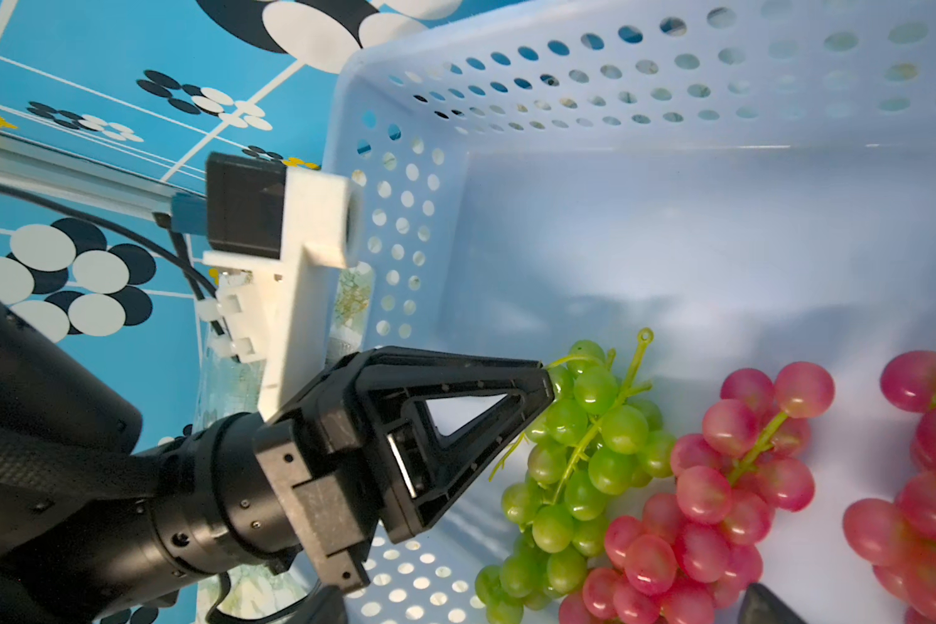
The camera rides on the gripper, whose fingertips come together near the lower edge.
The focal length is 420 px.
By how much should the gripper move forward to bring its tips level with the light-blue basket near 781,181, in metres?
About 0.116 metres
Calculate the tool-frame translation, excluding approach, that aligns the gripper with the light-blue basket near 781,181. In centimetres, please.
Right 9.6 centimetres; up 7.5 centimetres
